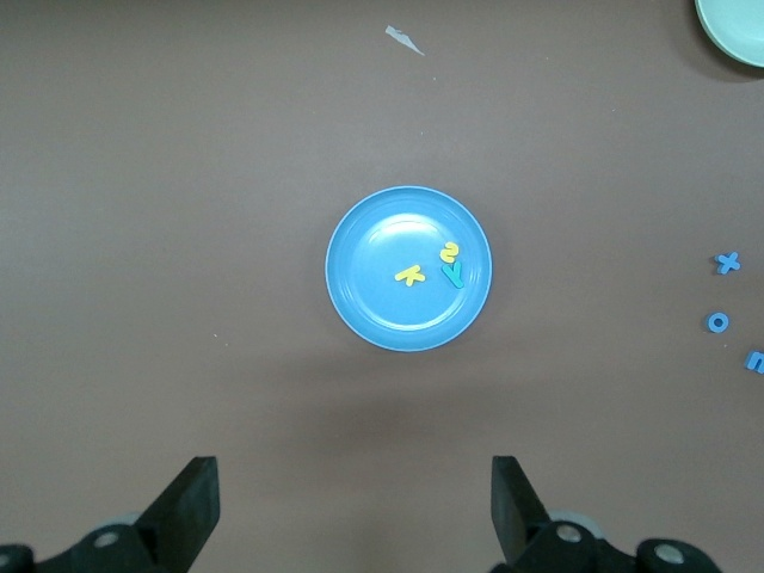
To line the gripper up with the blue plate at x=410, y=251, it should move 39 millimeters right and 76 millimeters up.
For the fingertips to be even with the blue plate at x=410, y=251, the arm must advance 408 millimeters.
